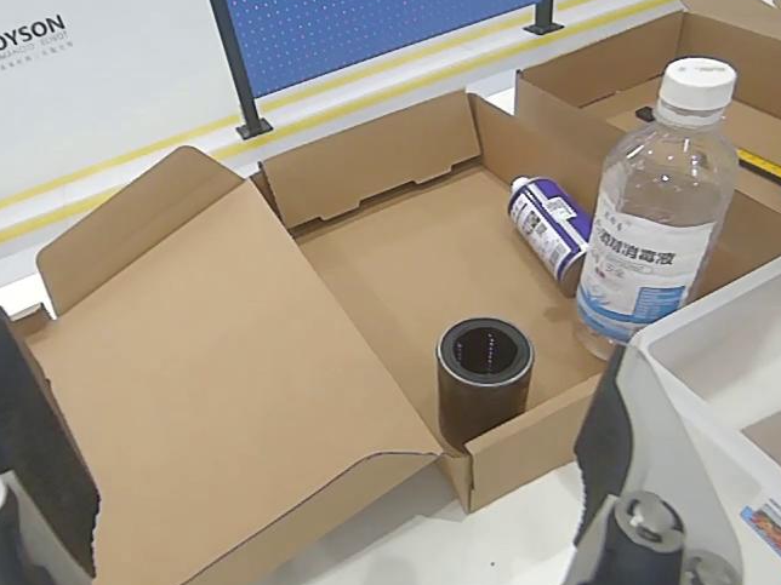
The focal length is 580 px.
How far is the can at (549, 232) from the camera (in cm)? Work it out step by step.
True size ≈ 4.4 cm
Edge pixels: (530, 247), (581, 208)
Size in the image = √((581 - 530)² + (247 - 208)²) = 64 px
Distance = focal length · true size / size in the image = 580 · 4.4 / 64 = 39.9 cm
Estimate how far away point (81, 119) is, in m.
2.272
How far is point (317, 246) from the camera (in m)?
0.510
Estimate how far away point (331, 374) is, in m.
0.333
